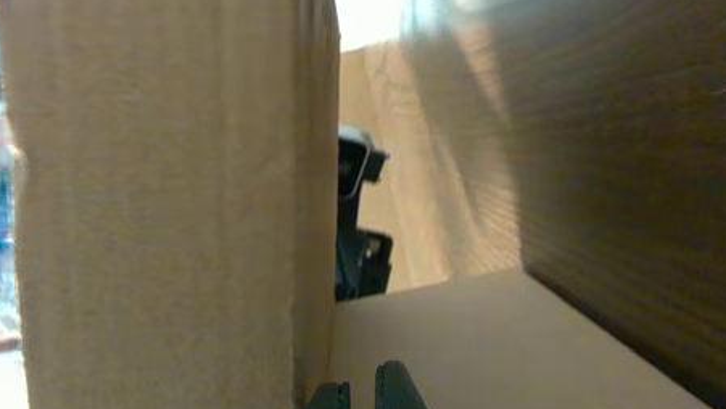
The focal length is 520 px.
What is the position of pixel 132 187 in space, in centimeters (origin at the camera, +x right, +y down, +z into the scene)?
(-3.8, -0.3, 8.5)

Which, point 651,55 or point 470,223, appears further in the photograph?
point 470,223

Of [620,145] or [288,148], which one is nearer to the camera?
[288,148]

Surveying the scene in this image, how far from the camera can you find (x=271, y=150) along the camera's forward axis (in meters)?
0.09

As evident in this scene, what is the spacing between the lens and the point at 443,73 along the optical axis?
0.36m

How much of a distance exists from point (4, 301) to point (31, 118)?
1.25 metres

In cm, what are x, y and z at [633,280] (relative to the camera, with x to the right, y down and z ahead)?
(8.2, 2.3, 16.0)

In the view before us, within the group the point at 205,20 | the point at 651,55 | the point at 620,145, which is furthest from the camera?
the point at 620,145

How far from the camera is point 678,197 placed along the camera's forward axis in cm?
13.0

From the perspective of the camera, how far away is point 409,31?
1.512 ft

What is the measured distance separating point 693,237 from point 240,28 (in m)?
0.11

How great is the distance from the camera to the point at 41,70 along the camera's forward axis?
81 millimetres

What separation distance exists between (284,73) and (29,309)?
0.194 feet

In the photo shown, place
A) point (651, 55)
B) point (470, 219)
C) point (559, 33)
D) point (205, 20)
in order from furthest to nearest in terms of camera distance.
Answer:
point (470, 219)
point (559, 33)
point (651, 55)
point (205, 20)

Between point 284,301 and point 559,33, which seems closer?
point 284,301

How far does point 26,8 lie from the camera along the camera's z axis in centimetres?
7.9

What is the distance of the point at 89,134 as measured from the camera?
8.3cm

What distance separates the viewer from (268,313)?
90 mm

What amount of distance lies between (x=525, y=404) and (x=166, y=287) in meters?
0.10

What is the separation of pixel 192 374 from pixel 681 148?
0.12 metres

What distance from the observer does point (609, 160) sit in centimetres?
16.0

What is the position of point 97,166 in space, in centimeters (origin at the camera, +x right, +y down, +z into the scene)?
(-4.3, -0.6, 8.4)

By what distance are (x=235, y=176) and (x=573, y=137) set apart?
133 mm
